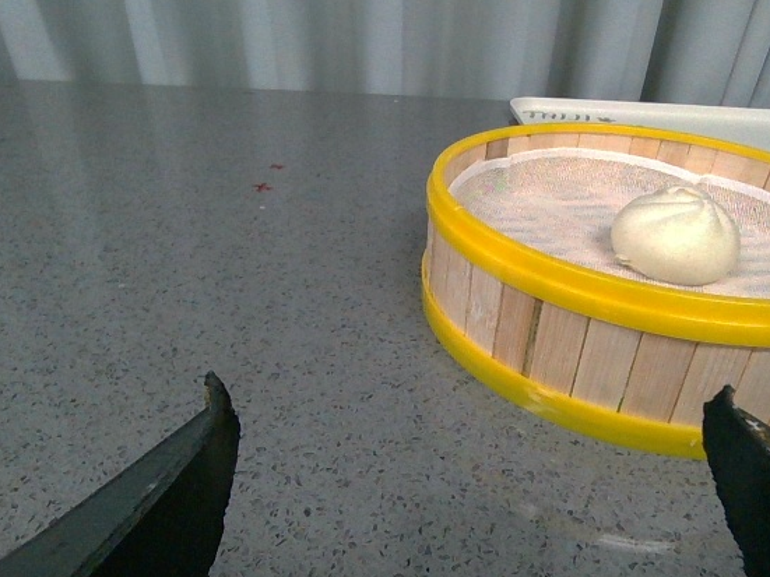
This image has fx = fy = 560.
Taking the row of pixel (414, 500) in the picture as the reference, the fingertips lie above it.
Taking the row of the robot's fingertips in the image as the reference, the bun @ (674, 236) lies above it.
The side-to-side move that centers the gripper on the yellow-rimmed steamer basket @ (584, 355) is 52 mm right.
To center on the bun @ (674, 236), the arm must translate right.
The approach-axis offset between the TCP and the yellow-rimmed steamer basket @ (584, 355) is 85 mm.
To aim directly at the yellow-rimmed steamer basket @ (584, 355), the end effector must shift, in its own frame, down.
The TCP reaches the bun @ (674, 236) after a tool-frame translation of 108 mm right, 30 mm down and 153 mm forward.
